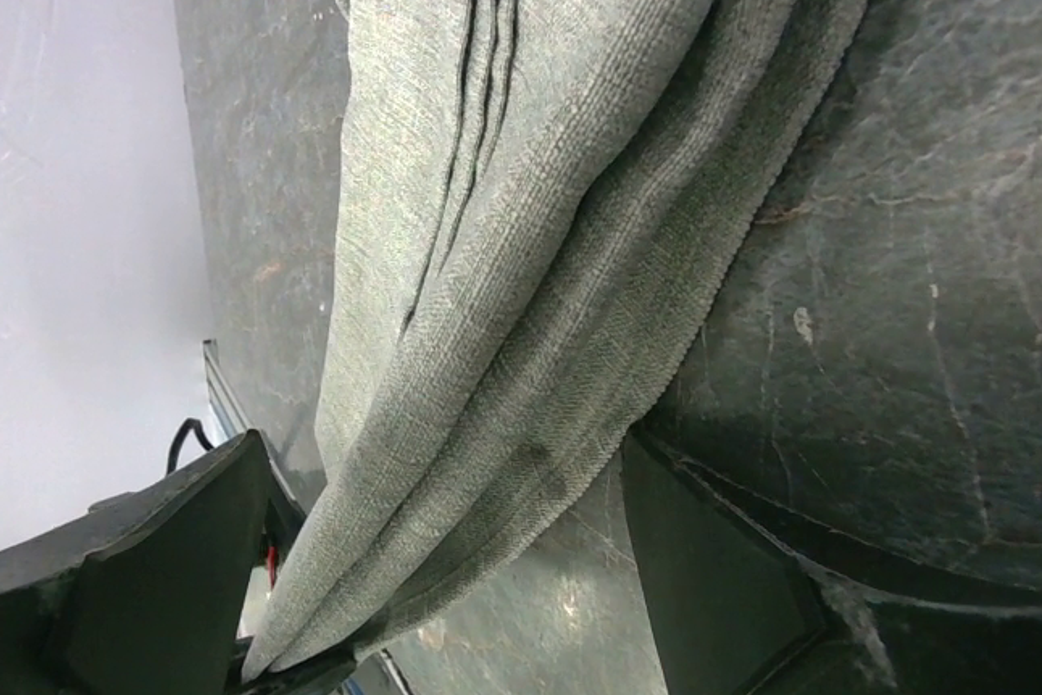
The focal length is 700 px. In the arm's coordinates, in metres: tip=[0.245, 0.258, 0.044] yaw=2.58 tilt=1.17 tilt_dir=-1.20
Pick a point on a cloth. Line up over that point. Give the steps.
Cloth: pixel (581, 108)
Where the gripper would land: (443, 446)
Gap right in the image ≈ 0.026 m
Gap up in the image ≈ 0.068 m
Image right, in the arm's axes = (cos(yaw), sin(yaw)) = (cos(2.58), sin(2.58)) = (-0.846, 0.533)
Image up, in the arm's axes = (-sin(yaw), cos(yaw)) = (-0.533, -0.846)
Move = gap right × image right + gap up × image up = 0.026 × (-0.846, 0.533) + 0.068 × (-0.533, -0.846) = (-0.058, -0.044) m
Goal = tip + move = (0.245, 0.258) + (-0.058, -0.044) = (0.187, 0.214) m
Length of the move = √((-0.058)² + (-0.044)²) = 0.073 m
Lined up before moving (within 0.02 m)? 0.073 ≥ 0.02, so no
